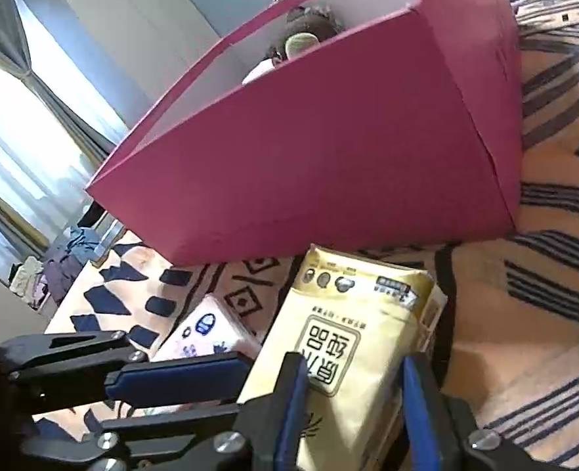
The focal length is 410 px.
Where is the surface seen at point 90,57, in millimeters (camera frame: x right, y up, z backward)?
(-1399, 1216, -2334)

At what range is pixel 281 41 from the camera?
1.142 feet

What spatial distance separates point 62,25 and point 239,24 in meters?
1.303

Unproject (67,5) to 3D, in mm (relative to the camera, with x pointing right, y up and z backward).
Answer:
(-1498, 1493, -2025)

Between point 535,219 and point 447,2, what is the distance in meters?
0.098

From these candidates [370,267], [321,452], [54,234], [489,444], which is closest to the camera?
[489,444]

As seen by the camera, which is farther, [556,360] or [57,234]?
[57,234]

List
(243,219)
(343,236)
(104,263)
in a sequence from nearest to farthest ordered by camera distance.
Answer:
(343,236) < (243,219) < (104,263)

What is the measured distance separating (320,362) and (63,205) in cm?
275.9

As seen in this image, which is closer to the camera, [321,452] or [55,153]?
[321,452]

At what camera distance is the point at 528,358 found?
118 mm

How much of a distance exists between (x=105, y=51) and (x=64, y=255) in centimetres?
130.5

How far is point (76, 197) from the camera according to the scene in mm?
2469

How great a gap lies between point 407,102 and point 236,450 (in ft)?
0.376

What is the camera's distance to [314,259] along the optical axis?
149mm

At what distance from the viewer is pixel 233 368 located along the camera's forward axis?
0.146m

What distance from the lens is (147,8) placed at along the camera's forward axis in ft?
7.918

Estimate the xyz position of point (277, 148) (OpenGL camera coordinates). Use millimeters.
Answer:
(-6, 37, -172)

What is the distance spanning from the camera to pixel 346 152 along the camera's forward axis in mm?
158

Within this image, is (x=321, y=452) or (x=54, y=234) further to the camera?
(x=54, y=234)

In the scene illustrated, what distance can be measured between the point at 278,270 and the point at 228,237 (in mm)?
41

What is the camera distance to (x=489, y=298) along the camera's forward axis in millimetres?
144

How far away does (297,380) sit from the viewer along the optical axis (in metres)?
0.101
